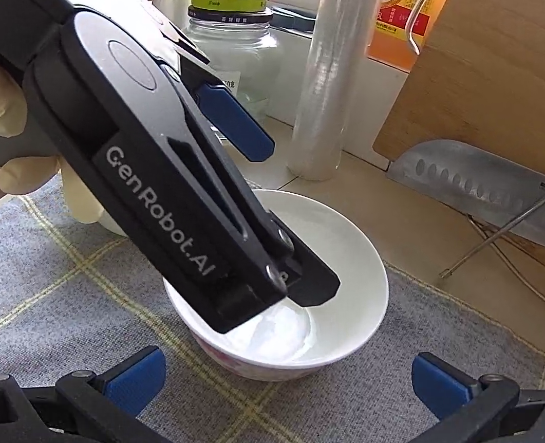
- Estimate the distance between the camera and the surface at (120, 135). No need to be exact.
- Around 7 centimetres.
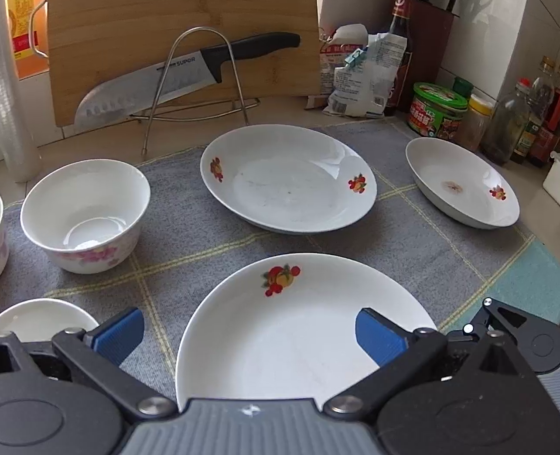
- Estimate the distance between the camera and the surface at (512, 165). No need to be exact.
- Around 54 centimetres.
